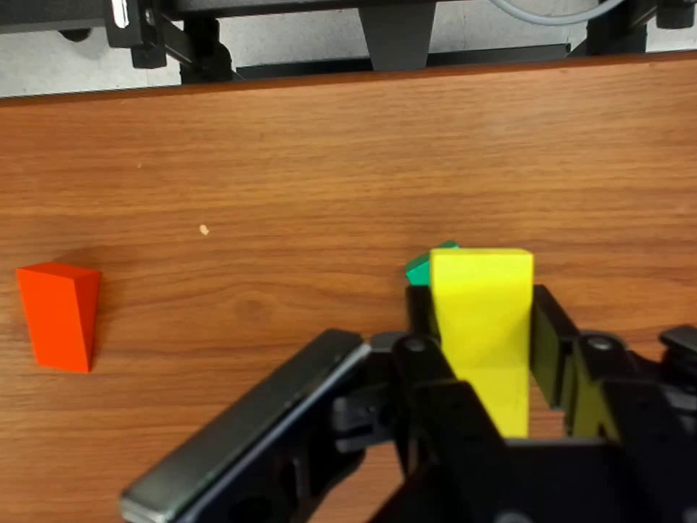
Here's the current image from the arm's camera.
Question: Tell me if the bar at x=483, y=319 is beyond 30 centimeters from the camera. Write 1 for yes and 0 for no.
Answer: 0

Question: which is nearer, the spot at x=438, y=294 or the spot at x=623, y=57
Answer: The spot at x=438, y=294 sits closer.

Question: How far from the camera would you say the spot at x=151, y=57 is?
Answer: It's roughly 27.6 centimeters from the lens.

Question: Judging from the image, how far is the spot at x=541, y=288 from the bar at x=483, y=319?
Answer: About 2.1 centimeters apart.

